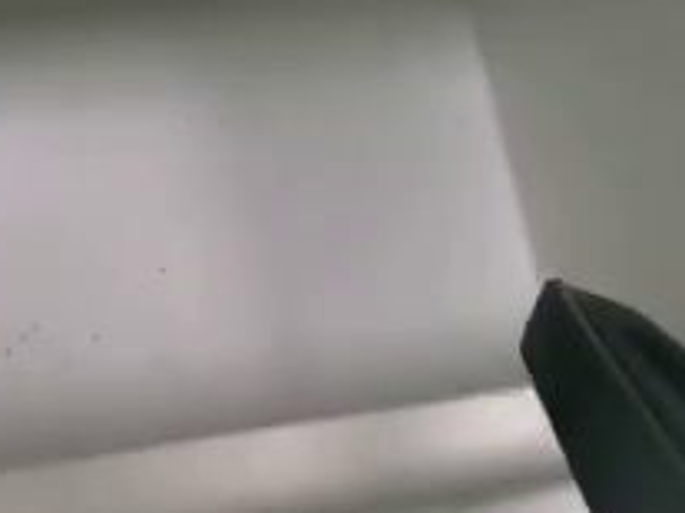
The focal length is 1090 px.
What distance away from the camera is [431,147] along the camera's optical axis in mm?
360

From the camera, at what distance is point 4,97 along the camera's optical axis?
0.312 m

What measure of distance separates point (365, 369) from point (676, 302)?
8.5 centimetres

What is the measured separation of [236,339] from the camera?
1.037ft

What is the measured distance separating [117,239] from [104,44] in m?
0.062

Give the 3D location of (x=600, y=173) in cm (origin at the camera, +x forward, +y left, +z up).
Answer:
(34.8, -7.1, 2.3)

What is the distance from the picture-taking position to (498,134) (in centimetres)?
37.3

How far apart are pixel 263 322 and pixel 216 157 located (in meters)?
0.052

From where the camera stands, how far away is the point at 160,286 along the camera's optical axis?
1.022ft

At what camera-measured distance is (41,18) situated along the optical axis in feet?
1.064

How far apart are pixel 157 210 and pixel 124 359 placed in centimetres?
4.6

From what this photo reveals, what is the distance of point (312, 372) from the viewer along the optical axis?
1.060 ft

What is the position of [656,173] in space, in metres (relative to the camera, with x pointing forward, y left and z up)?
(0.333, -0.083, 0.022)

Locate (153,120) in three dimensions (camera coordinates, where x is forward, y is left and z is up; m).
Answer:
(0.326, 0.057, 0.041)

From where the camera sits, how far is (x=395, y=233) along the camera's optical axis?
0.346 meters

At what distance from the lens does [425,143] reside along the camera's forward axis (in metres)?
0.360
